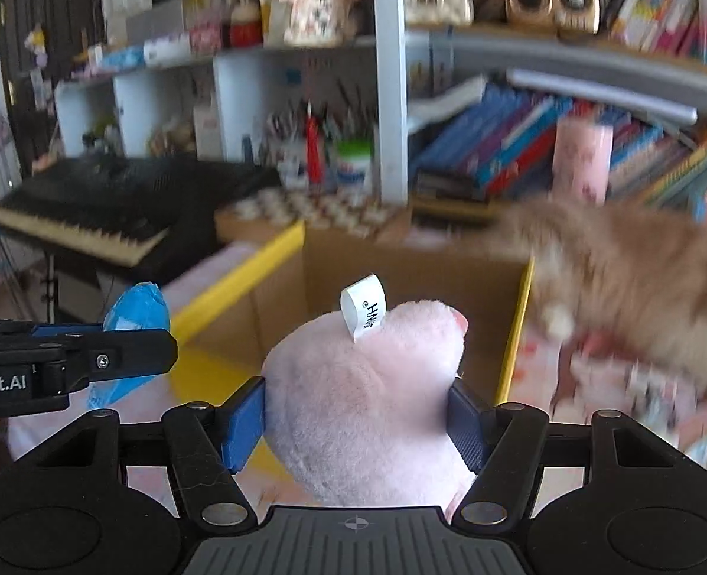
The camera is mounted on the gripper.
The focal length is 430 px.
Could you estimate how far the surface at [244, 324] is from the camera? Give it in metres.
0.387
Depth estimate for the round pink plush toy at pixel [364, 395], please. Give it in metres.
0.116
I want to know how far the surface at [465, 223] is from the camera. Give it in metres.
0.713
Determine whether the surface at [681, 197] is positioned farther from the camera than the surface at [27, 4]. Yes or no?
No
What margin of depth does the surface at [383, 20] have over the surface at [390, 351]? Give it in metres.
0.436
